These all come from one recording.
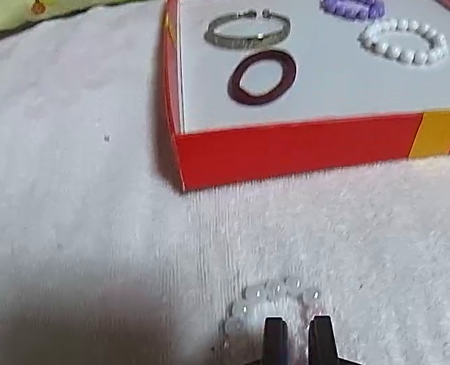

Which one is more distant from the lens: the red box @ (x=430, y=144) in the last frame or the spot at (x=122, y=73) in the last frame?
The spot at (x=122, y=73) in the last frame.
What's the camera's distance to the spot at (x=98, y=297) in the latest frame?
Around 16.3 centimetres.
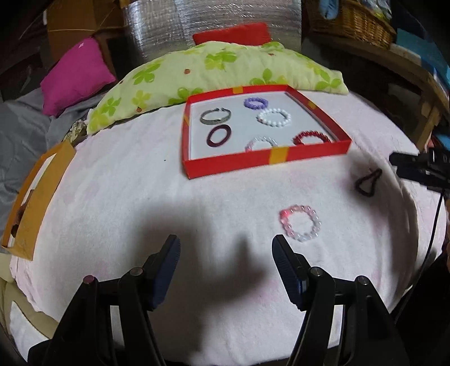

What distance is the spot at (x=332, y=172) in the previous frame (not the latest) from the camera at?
Around 19.9 centimetres.
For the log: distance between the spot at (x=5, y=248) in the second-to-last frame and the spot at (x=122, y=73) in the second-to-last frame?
Around 15.7 centimetres.
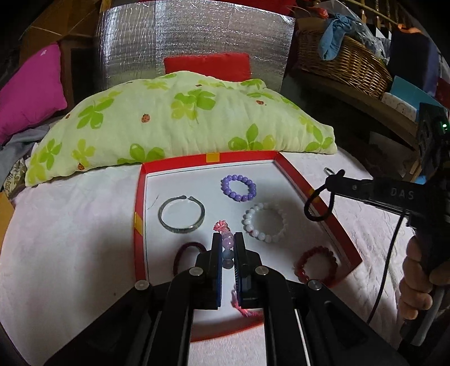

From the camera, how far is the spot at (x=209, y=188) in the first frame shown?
Around 20.0 centimetres.
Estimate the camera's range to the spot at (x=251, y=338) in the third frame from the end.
Around 14.5 centimetres.
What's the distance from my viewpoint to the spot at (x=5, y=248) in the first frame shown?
Around 18.6 centimetres.
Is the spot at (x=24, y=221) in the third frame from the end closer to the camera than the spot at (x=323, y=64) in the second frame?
Yes.
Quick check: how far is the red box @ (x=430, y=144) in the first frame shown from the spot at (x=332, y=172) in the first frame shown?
Around 5.3 centimetres.
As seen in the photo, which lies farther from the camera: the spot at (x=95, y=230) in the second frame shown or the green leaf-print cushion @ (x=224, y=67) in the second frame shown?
The green leaf-print cushion @ (x=224, y=67) in the second frame shown.
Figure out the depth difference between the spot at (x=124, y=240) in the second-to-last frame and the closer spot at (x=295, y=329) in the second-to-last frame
Around 7.1 centimetres.
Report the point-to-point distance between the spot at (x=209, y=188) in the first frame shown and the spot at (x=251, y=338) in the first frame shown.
Around 7.8 centimetres.
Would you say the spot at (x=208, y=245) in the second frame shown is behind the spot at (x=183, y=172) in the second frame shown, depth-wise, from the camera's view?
No.
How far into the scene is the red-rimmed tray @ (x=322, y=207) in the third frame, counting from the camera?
Around 24.3 centimetres.
